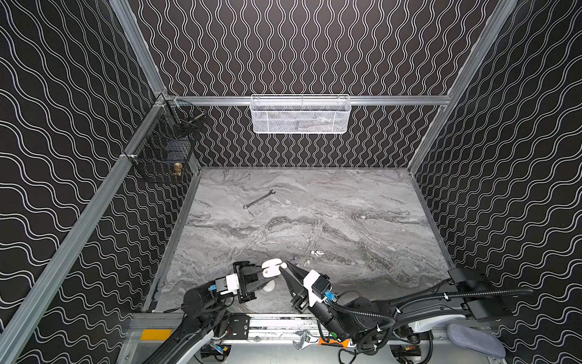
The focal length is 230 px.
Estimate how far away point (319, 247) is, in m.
0.946
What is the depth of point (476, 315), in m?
0.409
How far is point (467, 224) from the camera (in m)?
0.852
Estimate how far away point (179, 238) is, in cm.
98.0
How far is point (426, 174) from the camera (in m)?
1.137
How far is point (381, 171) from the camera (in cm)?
123.1
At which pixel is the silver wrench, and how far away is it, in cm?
(244, 206), 107.0 cm
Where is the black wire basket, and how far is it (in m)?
(166, 149), 0.927 m
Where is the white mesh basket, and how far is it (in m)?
(283, 113), 0.611 m
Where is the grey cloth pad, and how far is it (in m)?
(478, 340), 0.714 m
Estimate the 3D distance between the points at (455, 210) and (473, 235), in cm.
13.5
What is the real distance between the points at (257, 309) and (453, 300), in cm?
60.4
